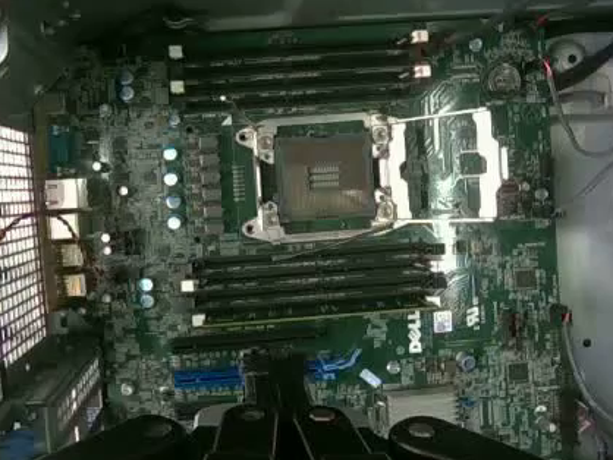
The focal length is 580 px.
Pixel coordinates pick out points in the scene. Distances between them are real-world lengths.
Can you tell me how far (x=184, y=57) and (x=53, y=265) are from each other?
0.14 meters

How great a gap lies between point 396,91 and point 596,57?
13.9cm

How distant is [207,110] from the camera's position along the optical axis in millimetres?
342

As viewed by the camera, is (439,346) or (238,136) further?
(439,346)

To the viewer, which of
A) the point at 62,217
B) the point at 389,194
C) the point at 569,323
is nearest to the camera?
the point at 62,217

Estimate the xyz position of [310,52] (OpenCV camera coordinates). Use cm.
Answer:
(0.2, -10.8, 34.7)

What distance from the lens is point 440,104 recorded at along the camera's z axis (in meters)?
0.36

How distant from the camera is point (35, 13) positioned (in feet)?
0.75

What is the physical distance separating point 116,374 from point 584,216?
1.037ft

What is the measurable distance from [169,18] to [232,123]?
0.234ft

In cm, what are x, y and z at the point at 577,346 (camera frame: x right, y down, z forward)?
(17.6, 7.6, 40.0)

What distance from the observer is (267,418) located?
110 mm

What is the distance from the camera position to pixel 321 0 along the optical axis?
0.31 meters

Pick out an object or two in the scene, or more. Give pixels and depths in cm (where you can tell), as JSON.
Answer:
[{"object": "open CPU socket", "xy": [320, 173], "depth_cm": 35.2}, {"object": "motherboard", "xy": [480, 153]}]

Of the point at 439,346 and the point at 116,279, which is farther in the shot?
the point at 439,346

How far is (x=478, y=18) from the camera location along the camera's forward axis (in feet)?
1.18

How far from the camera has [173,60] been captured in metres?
0.32

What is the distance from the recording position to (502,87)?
36.3 cm
